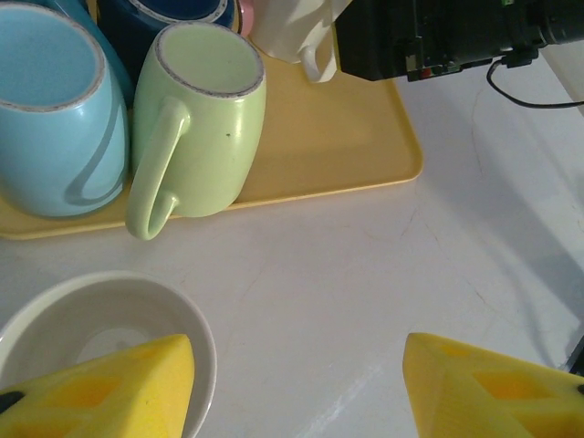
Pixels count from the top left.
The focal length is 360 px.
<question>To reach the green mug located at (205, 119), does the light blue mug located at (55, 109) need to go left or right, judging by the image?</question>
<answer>Right</answer>
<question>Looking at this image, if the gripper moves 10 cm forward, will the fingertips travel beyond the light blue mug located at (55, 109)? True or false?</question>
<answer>True</answer>
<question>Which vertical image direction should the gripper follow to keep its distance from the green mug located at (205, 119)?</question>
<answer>Down</answer>
